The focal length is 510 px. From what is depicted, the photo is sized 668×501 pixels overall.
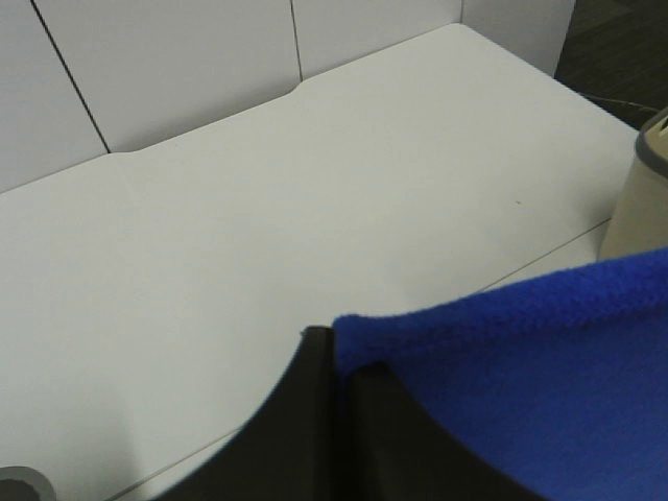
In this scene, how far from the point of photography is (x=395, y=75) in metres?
1.046

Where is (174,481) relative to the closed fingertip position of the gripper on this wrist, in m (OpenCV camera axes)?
(-0.173, 0.248, 0.452)

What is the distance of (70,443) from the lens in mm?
607

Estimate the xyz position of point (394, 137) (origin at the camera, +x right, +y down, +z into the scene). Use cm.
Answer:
(11.1, -16.2, 92.3)

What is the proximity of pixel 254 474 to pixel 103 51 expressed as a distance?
90.5 cm

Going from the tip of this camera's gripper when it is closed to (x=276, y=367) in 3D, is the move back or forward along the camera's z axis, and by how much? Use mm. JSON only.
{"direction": "forward", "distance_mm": 530}

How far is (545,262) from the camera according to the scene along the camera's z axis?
72.5 cm

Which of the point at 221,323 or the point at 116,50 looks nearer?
the point at 221,323

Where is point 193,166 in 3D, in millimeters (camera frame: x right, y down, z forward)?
(-244, -108, 911)

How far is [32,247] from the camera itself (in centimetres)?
81.2

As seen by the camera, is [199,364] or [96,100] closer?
[199,364]

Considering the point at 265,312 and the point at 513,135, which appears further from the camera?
the point at 513,135

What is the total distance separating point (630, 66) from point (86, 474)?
2623mm

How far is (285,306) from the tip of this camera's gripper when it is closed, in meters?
0.596

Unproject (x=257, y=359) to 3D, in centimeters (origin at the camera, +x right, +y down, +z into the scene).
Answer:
(-9.5, 16.9, 65.9)

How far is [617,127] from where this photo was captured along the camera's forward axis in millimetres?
893

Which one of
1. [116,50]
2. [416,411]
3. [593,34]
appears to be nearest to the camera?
[416,411]

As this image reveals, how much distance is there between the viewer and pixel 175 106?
0.963 metres

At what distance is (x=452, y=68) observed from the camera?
3.434ft

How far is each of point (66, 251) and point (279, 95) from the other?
0.503 meters

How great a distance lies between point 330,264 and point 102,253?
352 mm

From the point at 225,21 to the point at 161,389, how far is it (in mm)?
623

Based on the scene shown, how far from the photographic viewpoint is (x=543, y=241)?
750 mm

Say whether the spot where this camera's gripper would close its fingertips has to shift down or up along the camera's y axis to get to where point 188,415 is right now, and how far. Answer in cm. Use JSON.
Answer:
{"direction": "down", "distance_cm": 19.3}

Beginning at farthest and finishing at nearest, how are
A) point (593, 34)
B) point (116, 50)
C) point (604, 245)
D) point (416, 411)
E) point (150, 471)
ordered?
point (593, 34) → point (116, 50) → point (604, 245) → point (150, 471) → point (416, 411)

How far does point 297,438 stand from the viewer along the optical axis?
0.073m

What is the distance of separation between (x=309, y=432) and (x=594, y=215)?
0.804 metres
